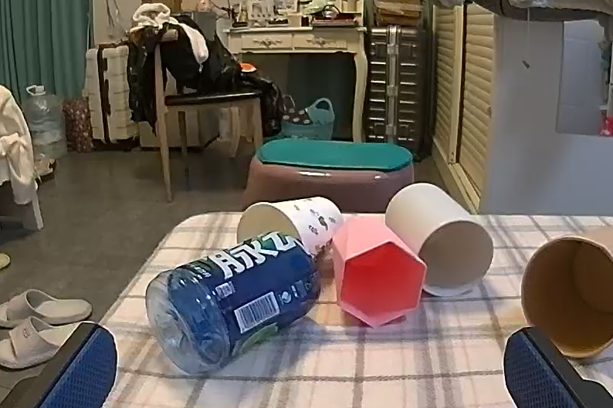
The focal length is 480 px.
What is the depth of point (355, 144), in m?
1.014
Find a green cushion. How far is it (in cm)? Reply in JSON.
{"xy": [331, 164], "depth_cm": 88.9}
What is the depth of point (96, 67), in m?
2.619
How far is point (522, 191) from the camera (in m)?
1.327
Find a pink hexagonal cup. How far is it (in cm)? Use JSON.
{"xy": [377, 280], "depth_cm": 33.7}
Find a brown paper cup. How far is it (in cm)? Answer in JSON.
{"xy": [586, 301], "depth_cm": 34.7}
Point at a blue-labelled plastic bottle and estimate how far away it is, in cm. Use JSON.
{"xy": [232, 301], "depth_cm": 28.5}
